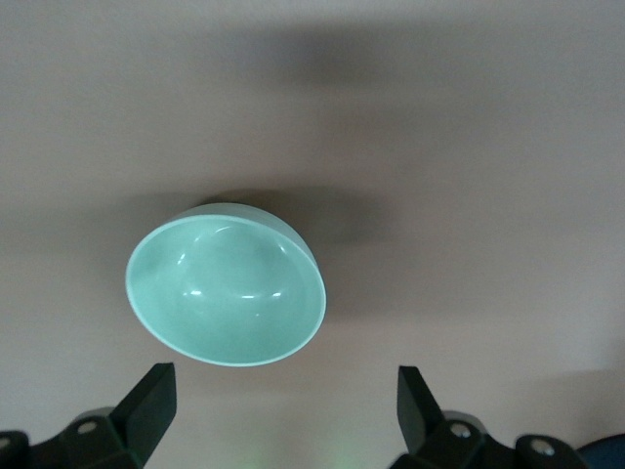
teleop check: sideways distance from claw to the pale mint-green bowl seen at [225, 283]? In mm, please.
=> left: 61 millimeters
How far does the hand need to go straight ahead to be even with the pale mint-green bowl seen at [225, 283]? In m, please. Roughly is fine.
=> 0.15 meters
